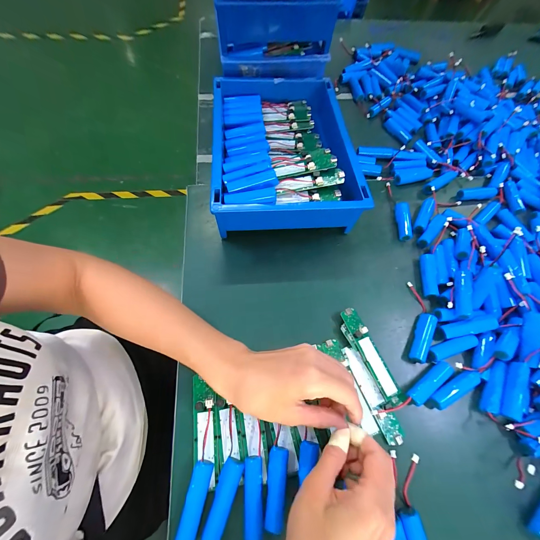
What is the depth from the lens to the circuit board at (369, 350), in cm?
32.4
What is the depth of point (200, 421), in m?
0.28
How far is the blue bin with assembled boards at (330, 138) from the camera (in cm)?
42.0
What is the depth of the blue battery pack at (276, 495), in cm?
25.8
